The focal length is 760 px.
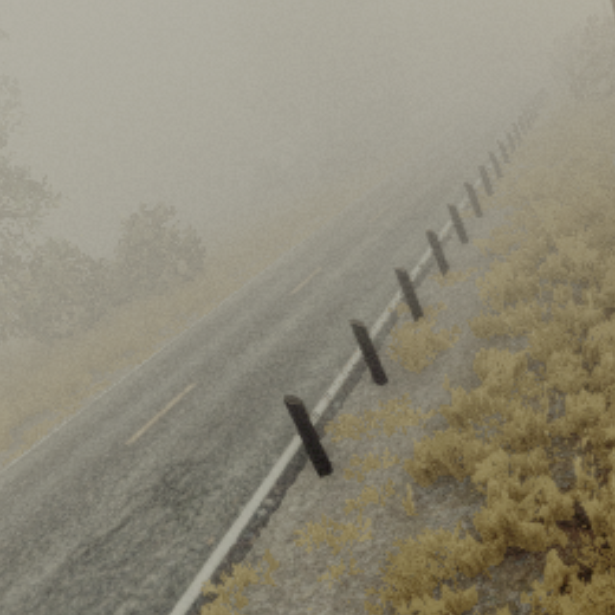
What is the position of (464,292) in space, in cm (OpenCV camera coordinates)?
(298, -29, 1394)

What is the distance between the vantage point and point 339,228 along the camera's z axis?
2754 cm

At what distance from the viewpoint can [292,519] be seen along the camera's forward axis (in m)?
8.33

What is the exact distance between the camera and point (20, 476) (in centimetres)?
1373

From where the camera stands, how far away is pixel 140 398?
602 inches

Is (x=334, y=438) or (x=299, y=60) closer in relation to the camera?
(x=334, y=438)

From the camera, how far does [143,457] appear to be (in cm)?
1167

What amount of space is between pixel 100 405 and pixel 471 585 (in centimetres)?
1189

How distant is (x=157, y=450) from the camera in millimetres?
11710

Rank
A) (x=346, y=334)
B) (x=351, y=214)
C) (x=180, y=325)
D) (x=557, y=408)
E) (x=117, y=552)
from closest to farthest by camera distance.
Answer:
(x=557, y=408)
(x=117, y=552)
(x=346, y=334)
(x=180, y=325)
(x=351, y=214)

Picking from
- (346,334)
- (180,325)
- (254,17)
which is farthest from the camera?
(254,17)

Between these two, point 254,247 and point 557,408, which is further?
point 254,247

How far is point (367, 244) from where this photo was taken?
70.7ft

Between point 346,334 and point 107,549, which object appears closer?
point 107,549

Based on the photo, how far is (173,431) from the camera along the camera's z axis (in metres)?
12.3

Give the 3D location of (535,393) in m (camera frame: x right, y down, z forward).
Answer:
(2.70, 1.01, 8.66)

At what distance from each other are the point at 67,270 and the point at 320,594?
24.2m

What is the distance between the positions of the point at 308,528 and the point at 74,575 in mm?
2869
